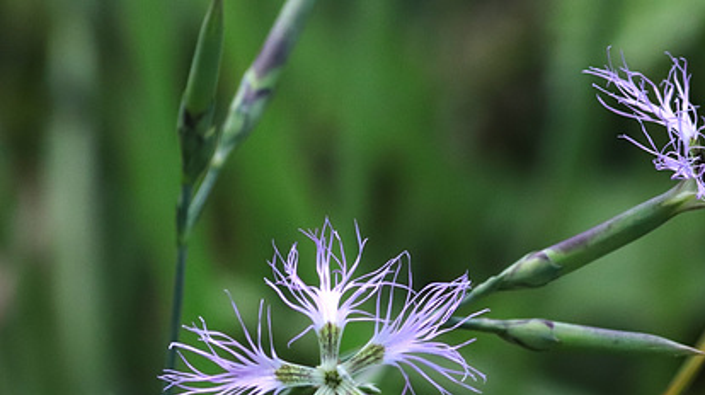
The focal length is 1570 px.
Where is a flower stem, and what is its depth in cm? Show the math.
Position in the image: (590, 244)
Endpoints: (464, 302), (693, 194)
Size in pixels = sqrt((693 - 464)^2 + (302 - 194)^2) = 253 px
True size: about 3.4 cm
Depth = focal length * true size / size in pixels = 1570 * 3.4 / 253 = 21.1 cm
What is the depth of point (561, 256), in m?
0.211
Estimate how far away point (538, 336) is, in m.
0.209
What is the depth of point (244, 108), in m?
0.232
